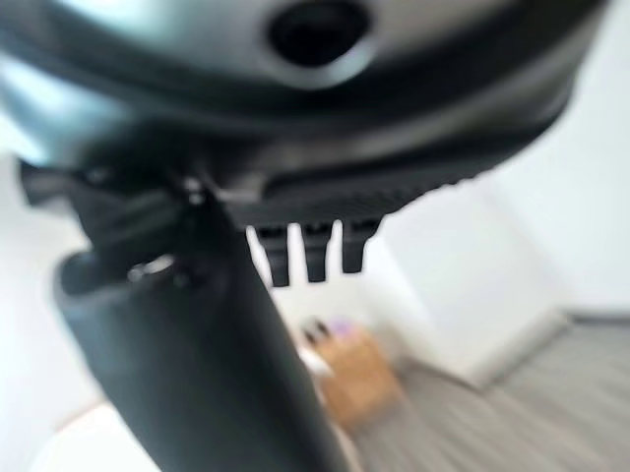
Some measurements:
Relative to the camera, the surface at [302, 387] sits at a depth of 6.9 cm.
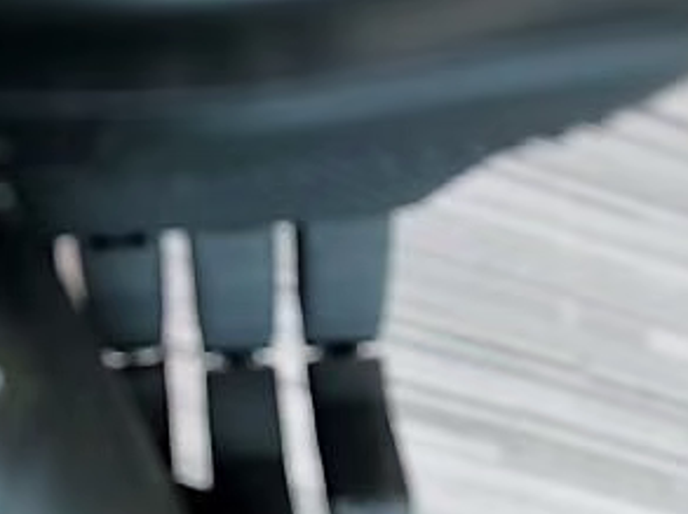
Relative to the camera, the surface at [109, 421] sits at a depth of 6.7 cm.
